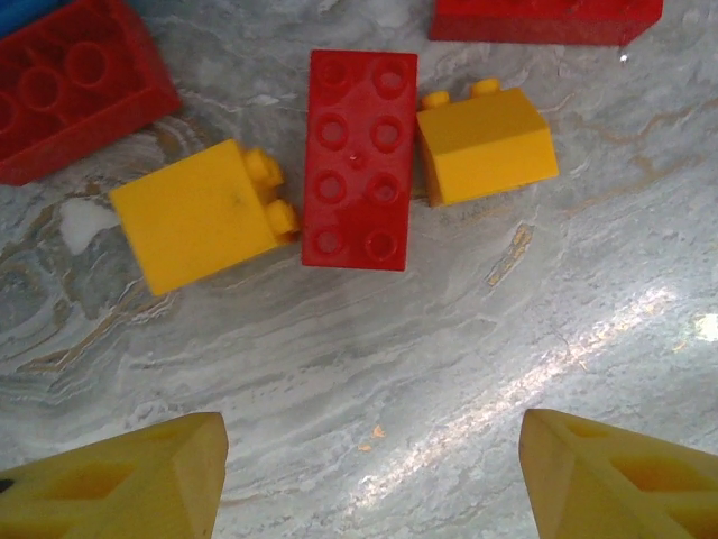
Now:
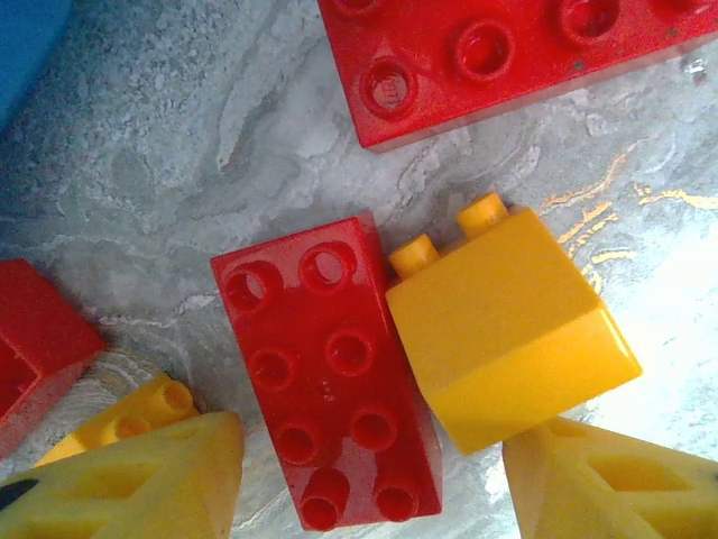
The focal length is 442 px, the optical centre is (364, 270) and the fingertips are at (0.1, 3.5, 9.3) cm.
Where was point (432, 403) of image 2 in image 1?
[437, 161]
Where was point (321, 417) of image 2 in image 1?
[352, 174]
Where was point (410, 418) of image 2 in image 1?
[408, 191]
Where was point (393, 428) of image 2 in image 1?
[397, 191]
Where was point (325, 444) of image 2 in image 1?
[348, 194]
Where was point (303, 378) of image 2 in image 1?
[350, 142]
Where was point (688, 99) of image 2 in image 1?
[616, 73]
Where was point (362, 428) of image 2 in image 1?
[377, 188]
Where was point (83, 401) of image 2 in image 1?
[133, 151]
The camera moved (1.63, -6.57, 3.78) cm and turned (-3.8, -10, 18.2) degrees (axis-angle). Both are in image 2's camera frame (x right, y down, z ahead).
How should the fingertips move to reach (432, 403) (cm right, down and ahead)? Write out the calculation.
Match in image 1: (437, 161)
Lens distortion: small
Corrected for the turn = (437, 161) rotated by (3.8, 10, -18.2) degrees = (475, 94)
Disparity in y = 94 - 403 = -309 px
Pixels from centre = 94 - 270 = -176 px
Depth = (focal length * move down - pixels from centre * move ahead) / disparity = (442 * (-6.57) - (-176) * 3.78) / (-309) = (-2903.94 - (-665.28)) / (-309) = -2238.66 / (-309) = 7.2 cm
Right of the camera = (x - centre x) * depth / focal length = (432 - 364) * 7.2 / 442 = 1.1 cm
Down from the camera = (y - centre y) * depth / focal length = (403 - 270) * 7.2 / 442 = 2.2 cm
From the fingertips = (right, down, depth) - fingertips = (1.1, 2.2, 7.2) - (0.1, 3.5, 9.3) = (1.0, -1.3, -2.1) cm
Is that point where the fingertips would close? no
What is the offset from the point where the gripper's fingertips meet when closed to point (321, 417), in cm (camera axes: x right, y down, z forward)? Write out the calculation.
Match in image 1: (352, 174)
Lens distortion: small
Corrected for the turn = (352, 174) rotated by (3.8, 10, -18.2) degrees = (394, 139)
Disparity in y = 139 - 417 = -278 px
Pixels from centre = 139 - 270 = -131 px
Depth = (focal length * move down - pixels from centre * move ahead) / disparity = (442 * (-6.57) - (-131) * 3.78) / (-278) = (-2903.94 - (-495.18)) / (-278) = -2408.76 / (-278) = 8.7 cm
Right of the camera = (x - centre x) * depth / focal length = (321 - 364) * 8.7 / 442 = -0.8 cm
Down from the camera = (y - centre y) * depth / focal length = (417 - 270) * 8.7 / 442 = 2.9 cm
From the fingertips = (right, down, depth) - fingertips = (-0.8, 2.9, 8.7) - (0.1, 3.5, 9.3) = (-0.9, -0.6, -0.6) cm
Is that point where the fingertips would close? yes
